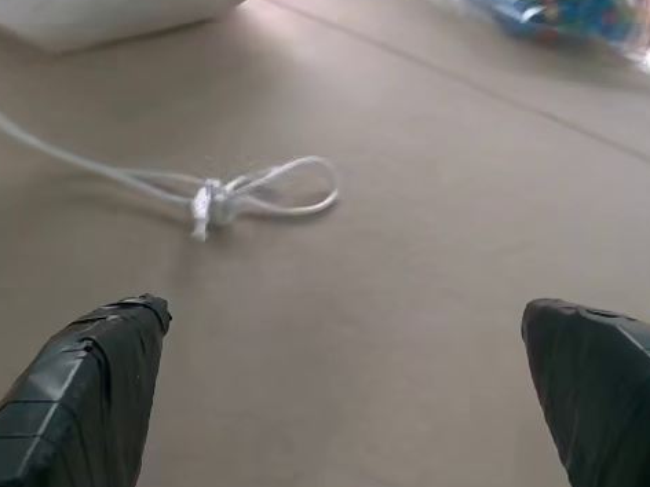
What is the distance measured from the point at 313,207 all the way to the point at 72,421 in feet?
0.50

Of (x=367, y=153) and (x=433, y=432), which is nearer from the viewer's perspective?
(x=433, y=432)

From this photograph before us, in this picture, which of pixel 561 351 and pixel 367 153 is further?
pixel 367 153

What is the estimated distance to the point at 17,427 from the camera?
0.06 m

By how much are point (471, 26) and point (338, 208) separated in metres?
0.25

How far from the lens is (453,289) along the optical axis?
19.3 cm

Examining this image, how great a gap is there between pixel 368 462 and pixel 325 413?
0.02 m

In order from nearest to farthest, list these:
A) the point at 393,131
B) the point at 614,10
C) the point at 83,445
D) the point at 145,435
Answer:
1. the point at 83,445
2. the point at 145,435
3. the point at 393,131
4. the point at 614,10

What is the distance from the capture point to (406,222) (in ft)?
0.70

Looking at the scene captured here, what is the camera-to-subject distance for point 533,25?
1.285ft

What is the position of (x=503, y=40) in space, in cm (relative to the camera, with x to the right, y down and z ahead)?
(12.2, -13.9, 38.6)

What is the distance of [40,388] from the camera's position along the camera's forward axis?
6.2 cm

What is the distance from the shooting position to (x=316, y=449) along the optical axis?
0.14m

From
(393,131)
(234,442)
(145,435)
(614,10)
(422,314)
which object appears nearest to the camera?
(145,435)

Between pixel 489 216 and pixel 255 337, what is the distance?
0.394 feet

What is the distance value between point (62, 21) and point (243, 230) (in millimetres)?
133

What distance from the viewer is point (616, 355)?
0.248 ft

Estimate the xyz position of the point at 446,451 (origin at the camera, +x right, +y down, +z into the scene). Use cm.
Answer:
(3.2, 5.5, 14.4)

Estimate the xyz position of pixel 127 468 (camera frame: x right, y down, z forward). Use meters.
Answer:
(-0.029, 0.033, 0.077)

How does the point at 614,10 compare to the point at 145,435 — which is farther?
the point at 614,10

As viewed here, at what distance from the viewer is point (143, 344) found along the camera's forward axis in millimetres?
87

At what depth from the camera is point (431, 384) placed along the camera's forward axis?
160 mm

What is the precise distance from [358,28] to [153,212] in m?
0.22
